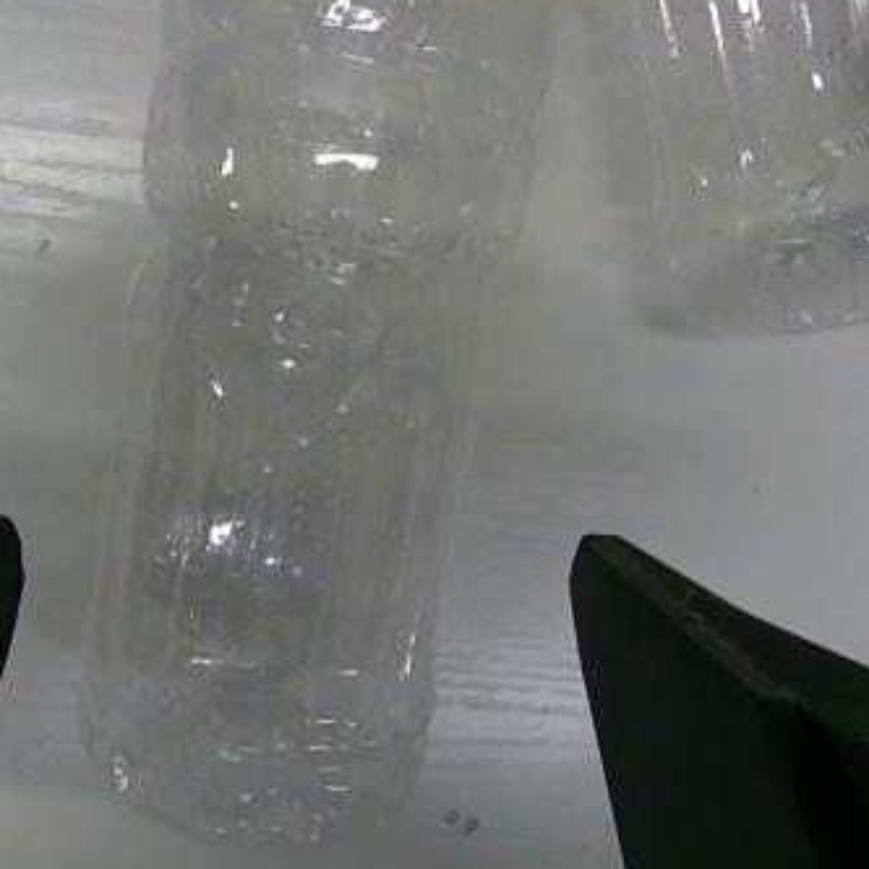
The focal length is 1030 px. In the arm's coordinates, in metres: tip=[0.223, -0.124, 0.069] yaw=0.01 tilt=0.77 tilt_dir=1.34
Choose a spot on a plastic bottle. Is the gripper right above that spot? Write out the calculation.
Plastic bottle: pixel (358, 58)
Going straight down, the gripper lands at: (236, 482)
Error right in the image ≈ 0.024 m
Error up in the image ≈ 0.084 m
Image right, in the arm's axes = (cos(yaw), sin(yaw)) = (cos(0.01), sin(0.01)) = (1.000, 0.010)
Image up, in the arm's axes = (-sin(yaw), cos(yaw)) = (-0.010, 1.000)
Move = error right * image right + error up * image up = 0.024 * (1.000, 0.010) + 0.084 * (-0.010, 1.000) = (0.023, 0.084) m
Target = tip + move = (0.223, -0.124) + (0.023, 0.084) = (0.246, -0.040) m
Length of the move = sqrt(0.023^2 + 0.084^2) = 0.087 m
Lined up (within 0.02 m)? 0.087 >= 0.02, so no
